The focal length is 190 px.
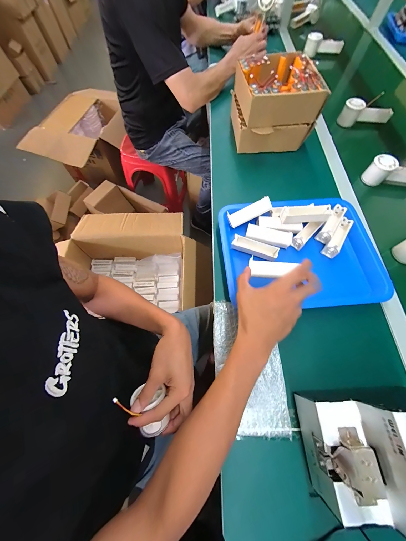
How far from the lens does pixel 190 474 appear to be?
0.236 meters

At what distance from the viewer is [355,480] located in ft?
0.751

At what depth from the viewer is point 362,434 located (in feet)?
0.826

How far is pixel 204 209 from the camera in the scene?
1.159m

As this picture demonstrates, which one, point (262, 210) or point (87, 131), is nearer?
point (262, 210)

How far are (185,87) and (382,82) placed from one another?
130.4 centimetres

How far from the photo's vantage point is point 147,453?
387 mm

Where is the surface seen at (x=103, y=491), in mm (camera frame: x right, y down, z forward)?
(-128, 283, 249)

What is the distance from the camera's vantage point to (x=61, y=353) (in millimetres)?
215

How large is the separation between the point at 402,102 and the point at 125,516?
1.599 meters

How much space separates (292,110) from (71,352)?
2.295 feet

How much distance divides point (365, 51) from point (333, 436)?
1.911 meters

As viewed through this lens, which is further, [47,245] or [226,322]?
[226,322]

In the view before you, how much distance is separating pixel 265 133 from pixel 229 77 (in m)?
0.380

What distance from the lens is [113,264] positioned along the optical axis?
100.8 centimetres

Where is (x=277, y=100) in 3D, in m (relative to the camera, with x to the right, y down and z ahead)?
(0.185, -0.421, 0.483)

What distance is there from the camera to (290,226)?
1.494 feet

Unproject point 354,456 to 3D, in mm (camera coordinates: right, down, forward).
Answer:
(182, 224, 234)

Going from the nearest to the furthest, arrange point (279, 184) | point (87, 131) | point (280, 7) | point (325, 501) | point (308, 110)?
1. point (325, 501)
2. point (308, 110)
3. point (279, 184)
4. point (280, 7)
5. point (87, 131)

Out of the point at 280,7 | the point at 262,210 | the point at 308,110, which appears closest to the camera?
the point at 262,210

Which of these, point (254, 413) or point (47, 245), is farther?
point (254, 413)

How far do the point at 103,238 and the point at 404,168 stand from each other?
1054 mm

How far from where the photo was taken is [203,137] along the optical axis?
1.170 metres
